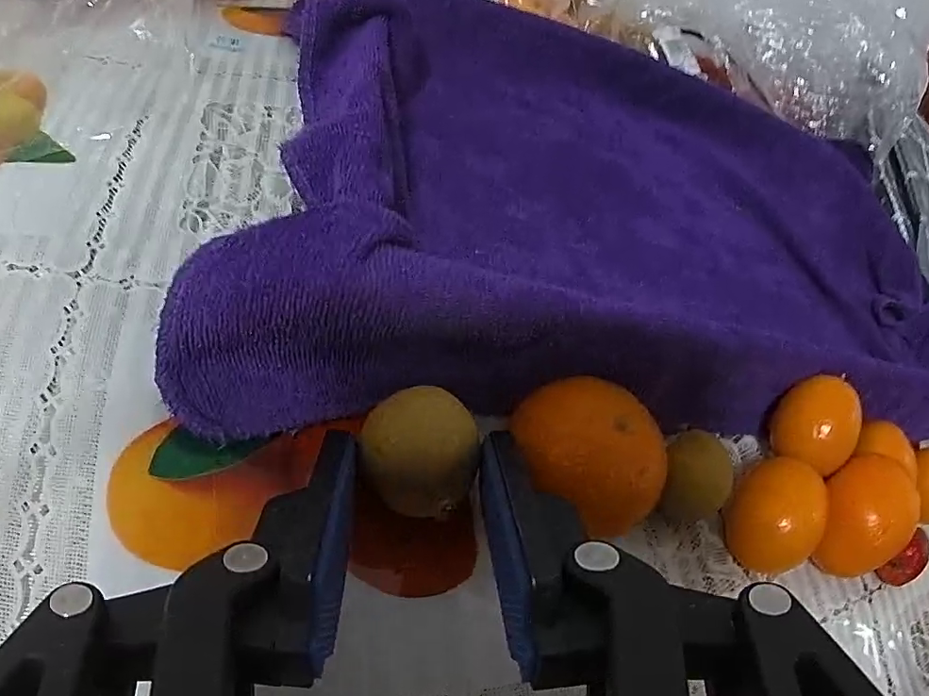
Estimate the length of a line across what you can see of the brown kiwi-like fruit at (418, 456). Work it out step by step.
Real size ≈ 2.8 cm
Edge pixels: (418, 387), (418, 517)
Size in the image = 517 - 387 = 130 px
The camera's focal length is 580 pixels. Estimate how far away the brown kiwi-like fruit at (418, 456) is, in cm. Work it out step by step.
Depth = focal length × real size / size in the image = 580 × 2.8 / 130 = 12.5 cm
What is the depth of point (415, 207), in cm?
19.3
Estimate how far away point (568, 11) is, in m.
0.329
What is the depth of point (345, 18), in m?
0.208
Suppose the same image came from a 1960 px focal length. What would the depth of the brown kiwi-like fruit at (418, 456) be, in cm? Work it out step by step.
Depth = focal length × real size / size in the image = 1960 × 2.8 / 130 = 42.2 cm
